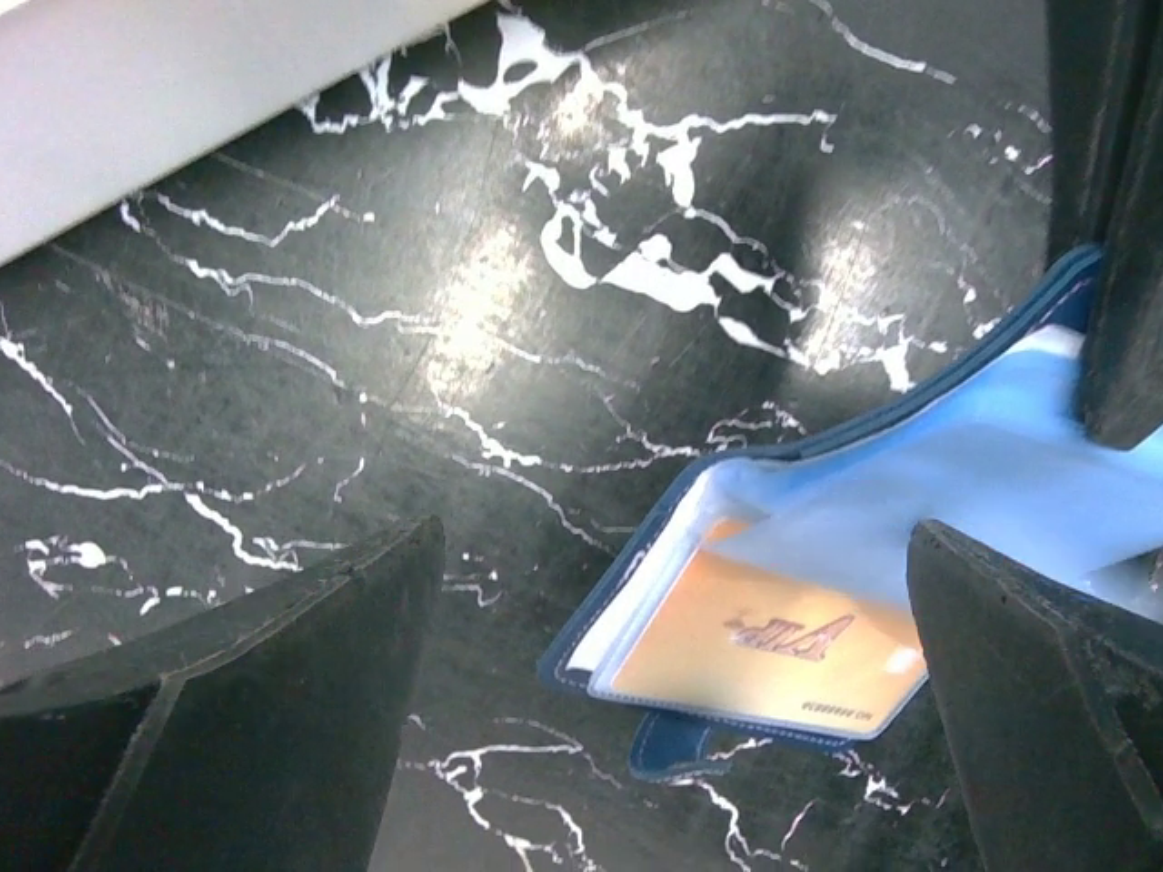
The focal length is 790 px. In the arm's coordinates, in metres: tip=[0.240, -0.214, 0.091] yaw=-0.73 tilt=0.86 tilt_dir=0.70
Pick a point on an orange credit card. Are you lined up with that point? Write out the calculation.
Orange credit card: pixel (764, 649)
Where the gripper would land if lowered vertically: (657, 524)
Error right in the picture ~ 0.028 m
Error up in the picture ~ -0.033 m
Picture right, in the arm's axes = (cos(yaw), sin(yaw)) = (cos(-0.73), sin(-0.73)) = (0.745, -0.667)
Picture up, in the arm's axes = (-sin(yaw), cos(yaw)) = (0.667, 0.745)
Move = error right * picture right + error up * picture up = 0.028 * (0.745, -0.667) + (-0.033) * (0.667, 0.745) = (-0.001, -0.043) m
Target = tip + move = (0.240, -0.214) + (-0.001, -0.043) = (0.239, -0.257) m
Distance to move = sqrt((-0.001)**2 + (-0.043)**2) = 0.043 m
Lined up (within 0.02 m)? 0.043 >= 0.02, so no
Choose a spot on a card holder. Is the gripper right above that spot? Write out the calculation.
Card holder: pixel (775, 489)
Where the gripper would land if lowered vertically: (657, 524)
Error right in the picture ~ 0.019 m
Error up in the picture ~ 0.009 m
Picture right, in the arm's axes = (cos(yaw), sin(yaw)) = (cos(-0.73), sin(-0.73)) = (0.745, -0.667)
Picture up, in the arm's axes = (-sin(yaw), cos(yaw)) = (0.667, 0.745)
Move = error right * picture right + error up * picture up = 0.019 * (0.745, -0.667) + 0.009 * (0.667, 0.745) = (0.020, -0.006) m
Target = tip + move = (0.240, -0.214) + (0.020, -0.006) = (0.260, -0.220) m
Distance to move = sqrt(0.020**2 + (-0.006)**2) = 0.021 m
Lined up (within 0.02 m)? 0.021 >= 0.02, so no
